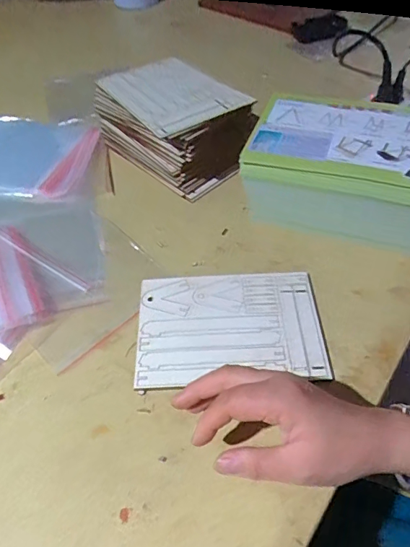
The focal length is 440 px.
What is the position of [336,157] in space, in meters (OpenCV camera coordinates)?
(0.139, -0.123, 0.467)

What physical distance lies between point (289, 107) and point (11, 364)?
42.8 cm

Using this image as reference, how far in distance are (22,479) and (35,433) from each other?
0.038 meters

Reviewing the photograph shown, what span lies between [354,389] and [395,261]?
173 mm

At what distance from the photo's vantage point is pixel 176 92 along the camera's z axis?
0.581 meters

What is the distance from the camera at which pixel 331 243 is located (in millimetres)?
511

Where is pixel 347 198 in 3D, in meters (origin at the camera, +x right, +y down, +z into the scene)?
(0.149, -0.079, 0.459)

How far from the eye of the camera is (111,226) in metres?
0.541

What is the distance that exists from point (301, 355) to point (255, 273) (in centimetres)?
11.6

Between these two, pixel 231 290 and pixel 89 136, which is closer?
pixel 231 290

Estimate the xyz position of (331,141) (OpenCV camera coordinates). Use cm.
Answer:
(14.0, -14.6, 48.4)

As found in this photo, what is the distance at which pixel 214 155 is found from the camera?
57.6cm

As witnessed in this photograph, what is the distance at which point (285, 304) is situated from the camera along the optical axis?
0.453 m

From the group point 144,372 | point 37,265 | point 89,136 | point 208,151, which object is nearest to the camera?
point 144,372

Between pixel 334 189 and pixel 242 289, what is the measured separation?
0.141 m

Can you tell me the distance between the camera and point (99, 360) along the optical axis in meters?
0.427

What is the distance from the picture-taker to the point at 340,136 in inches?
19.19

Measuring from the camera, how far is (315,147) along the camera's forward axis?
479 millimetres

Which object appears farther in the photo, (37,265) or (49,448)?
(37,265)

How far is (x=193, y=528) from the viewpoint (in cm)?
32.9

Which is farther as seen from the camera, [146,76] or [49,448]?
[146,76]

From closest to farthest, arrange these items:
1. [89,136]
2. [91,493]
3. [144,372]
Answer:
[91,493], [144,372], [89,136]

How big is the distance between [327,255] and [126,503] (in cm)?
32.4
